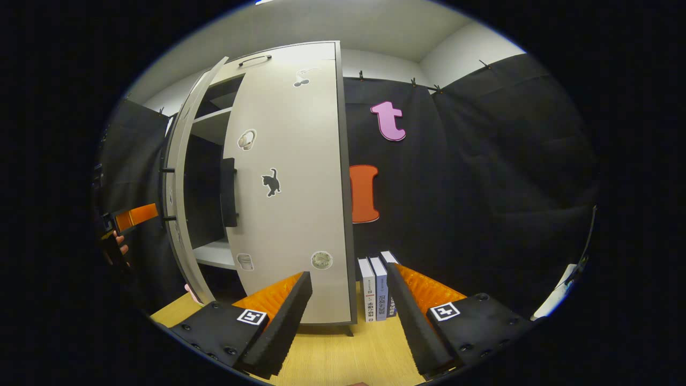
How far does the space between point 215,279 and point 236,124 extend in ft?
2.033

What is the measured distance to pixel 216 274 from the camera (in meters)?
0.463

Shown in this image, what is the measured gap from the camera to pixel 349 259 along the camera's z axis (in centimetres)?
33.6

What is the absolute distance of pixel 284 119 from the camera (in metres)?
0.311

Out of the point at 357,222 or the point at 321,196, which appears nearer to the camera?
the point at 321,196

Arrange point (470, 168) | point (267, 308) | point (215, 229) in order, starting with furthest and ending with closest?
point (470, 168) > point (215, 229) > point (267, 308)

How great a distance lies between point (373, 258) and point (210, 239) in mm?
600

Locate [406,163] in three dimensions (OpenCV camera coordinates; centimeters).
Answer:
(33.1, -20.3, 84.9)

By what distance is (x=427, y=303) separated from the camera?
76 millimetres

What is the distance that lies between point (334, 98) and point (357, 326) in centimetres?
78.0

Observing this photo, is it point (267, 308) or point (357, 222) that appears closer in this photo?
point (267, 308)

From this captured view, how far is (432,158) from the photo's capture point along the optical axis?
863mm

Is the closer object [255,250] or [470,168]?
[255,250]

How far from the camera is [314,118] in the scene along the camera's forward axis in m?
0.320

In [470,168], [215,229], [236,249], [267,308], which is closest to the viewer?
[267,308]

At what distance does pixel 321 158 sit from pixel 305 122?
0.319 ft

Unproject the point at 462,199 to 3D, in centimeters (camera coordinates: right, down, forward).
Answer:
(69.7, 1.5, 83.2)

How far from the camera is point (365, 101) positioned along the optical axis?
0.828m

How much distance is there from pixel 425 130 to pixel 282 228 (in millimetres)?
962

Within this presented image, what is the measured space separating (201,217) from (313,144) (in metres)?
0.500

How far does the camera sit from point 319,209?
323 millimetres

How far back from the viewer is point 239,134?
0.296 m

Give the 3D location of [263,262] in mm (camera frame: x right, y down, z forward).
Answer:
(-169, 154, 306)
